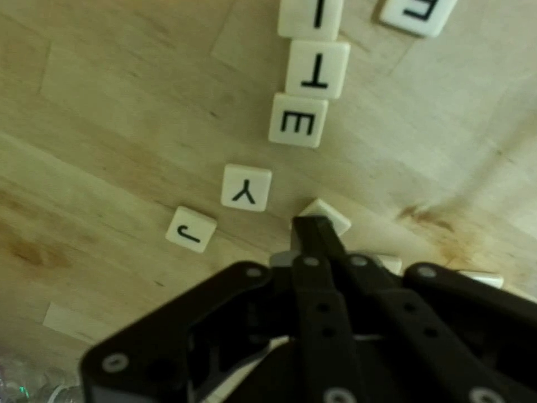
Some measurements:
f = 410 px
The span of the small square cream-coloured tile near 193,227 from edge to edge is 1.8 cm.
